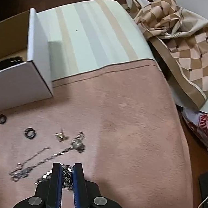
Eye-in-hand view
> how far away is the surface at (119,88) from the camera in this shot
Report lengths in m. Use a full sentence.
The surface at (119,88) is at a depth of 0.210 m.
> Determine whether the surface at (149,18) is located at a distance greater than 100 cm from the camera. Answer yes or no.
No.
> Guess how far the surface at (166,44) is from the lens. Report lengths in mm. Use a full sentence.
In this image, the depth of the surface at (166,44) is roughly 614 mm.
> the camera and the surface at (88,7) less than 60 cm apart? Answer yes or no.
Yes.
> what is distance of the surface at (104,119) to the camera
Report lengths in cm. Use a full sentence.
The distance between the lens and the surface at (104,119) is 19.1 cm.
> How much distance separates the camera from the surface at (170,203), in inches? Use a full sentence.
Measured from the camera, the surface at (170,203) is 5.7 in away.
